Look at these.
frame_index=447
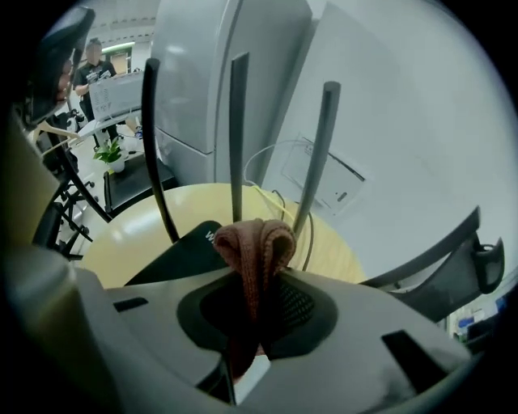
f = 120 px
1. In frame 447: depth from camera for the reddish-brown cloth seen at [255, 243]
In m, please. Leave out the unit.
0.08
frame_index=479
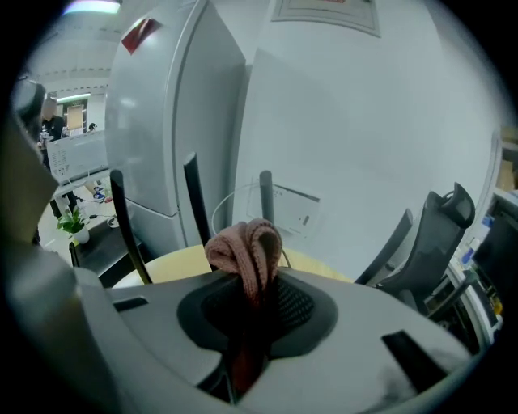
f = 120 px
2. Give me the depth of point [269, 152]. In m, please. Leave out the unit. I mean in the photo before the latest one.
0.81
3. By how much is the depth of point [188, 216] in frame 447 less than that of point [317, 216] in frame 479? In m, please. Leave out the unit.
0.29
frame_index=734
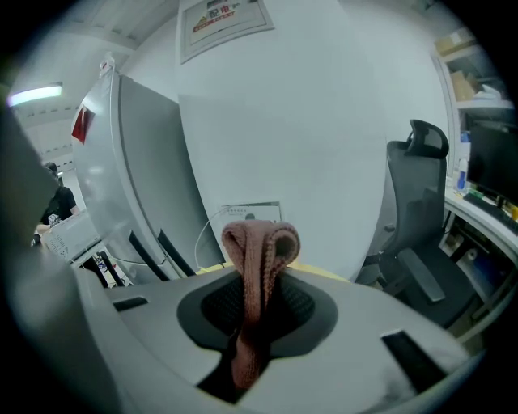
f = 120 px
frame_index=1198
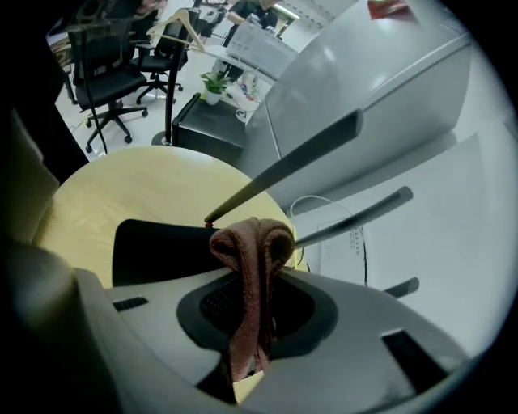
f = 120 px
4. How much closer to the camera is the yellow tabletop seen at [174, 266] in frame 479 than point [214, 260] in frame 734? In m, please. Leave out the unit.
0.65
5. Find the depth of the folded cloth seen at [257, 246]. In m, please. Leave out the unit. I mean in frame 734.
0.08
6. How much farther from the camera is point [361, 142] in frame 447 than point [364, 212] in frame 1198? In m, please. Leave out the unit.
0.24
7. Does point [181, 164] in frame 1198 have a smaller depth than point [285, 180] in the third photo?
yes
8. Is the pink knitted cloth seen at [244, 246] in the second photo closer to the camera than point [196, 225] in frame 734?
yes
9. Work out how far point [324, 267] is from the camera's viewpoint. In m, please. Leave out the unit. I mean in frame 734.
0.63
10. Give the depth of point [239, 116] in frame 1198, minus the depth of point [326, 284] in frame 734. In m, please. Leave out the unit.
0.64
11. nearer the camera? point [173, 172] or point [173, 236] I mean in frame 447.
point [173, 236]
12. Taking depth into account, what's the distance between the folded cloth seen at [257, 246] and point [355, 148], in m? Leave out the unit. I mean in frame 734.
0.54
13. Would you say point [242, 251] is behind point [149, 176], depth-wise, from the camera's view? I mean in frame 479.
no
